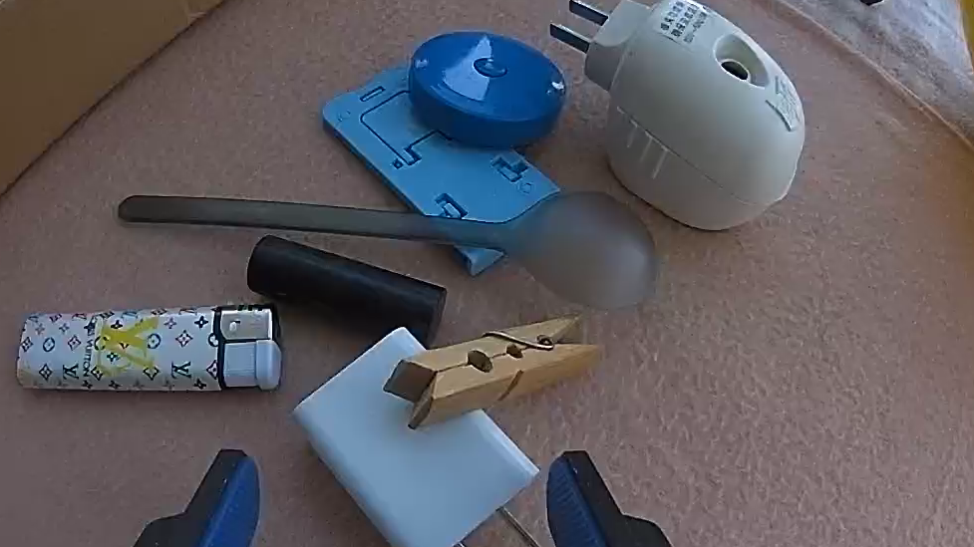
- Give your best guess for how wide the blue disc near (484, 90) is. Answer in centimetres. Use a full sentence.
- The true width of the blue disc near (484, 90) is 5 centimetres.
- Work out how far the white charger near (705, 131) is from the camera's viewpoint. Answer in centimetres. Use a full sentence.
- The camera sees the white charger near (705, 131) at a depth of 14 centimetres.
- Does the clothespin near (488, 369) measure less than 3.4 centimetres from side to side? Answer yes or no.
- yes
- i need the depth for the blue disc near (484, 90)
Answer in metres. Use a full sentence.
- The estimated depth of the blue disc near (484, 90) from the camera is 0.18 metres.
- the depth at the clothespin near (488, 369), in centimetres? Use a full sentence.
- The camera is separated from the clothespin near (488, 369) by 13 centimetres.
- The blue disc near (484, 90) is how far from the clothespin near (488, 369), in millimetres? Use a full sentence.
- In the real scene, the clothespin near (488, 369) and the blue disc near (484, 90) are separated by 91 millimetres, point to point.
